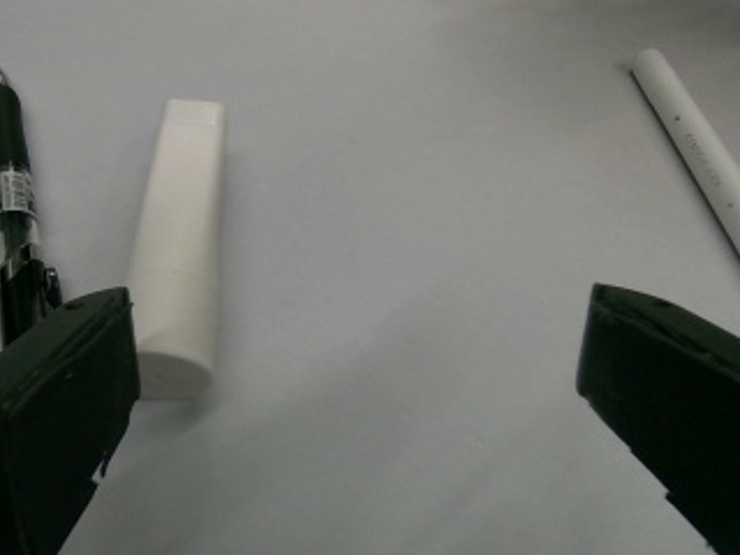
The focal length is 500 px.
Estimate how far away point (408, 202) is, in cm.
17.0
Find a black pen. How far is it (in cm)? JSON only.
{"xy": [28, 280], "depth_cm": 12.6}
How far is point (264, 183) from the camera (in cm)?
16.8
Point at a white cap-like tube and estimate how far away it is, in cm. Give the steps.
Pixel: (174, 255)
Opposite edges: (136, 248), (217, 251)
Apparent span = √((217 - 136)² + (251 - 248)²) = 81 px
Real span ≈ 2.0 cm
Depth = focal length × real span / apparent span = 500 × 2.0 / 81 = 12.3 cm
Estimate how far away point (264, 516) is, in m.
0.111
